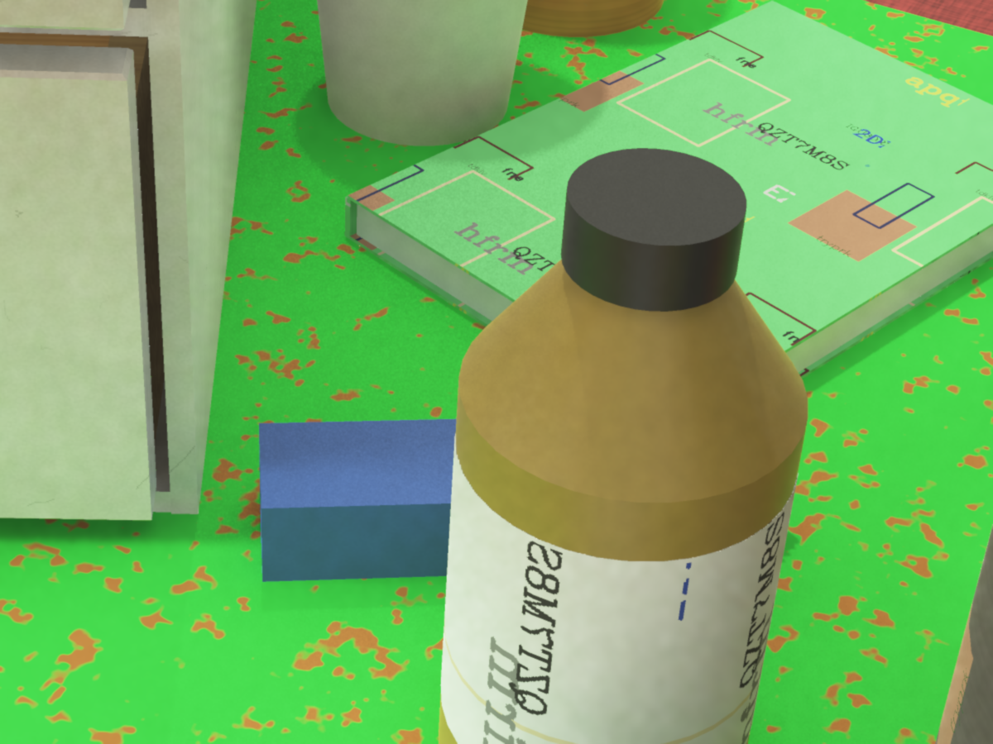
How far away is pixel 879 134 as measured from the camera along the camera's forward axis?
23.97 inches

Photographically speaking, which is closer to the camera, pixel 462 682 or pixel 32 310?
pixel 462 682

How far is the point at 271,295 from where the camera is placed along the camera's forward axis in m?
0.55

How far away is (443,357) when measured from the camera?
0.54 m

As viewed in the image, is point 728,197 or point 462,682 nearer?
point 728,197

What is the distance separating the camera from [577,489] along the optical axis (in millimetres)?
354

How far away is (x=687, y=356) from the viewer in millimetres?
352

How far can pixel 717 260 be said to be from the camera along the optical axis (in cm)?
34.7

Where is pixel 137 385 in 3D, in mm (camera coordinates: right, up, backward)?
(-75, -3, -446)

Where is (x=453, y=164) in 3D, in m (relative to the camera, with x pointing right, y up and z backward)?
(-0.012, 0.057, -0.583)

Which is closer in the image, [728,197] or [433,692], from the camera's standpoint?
[728,197]

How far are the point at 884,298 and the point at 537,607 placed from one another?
0.21 meters

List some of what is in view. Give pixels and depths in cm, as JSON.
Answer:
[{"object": "bottle", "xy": [621, 478], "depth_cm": 35.2}]

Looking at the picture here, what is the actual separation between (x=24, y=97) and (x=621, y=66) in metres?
0.29

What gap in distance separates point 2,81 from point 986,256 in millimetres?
293

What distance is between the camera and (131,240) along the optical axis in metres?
0.42

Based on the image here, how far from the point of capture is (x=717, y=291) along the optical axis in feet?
1.15

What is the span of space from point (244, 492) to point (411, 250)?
0.10 meters
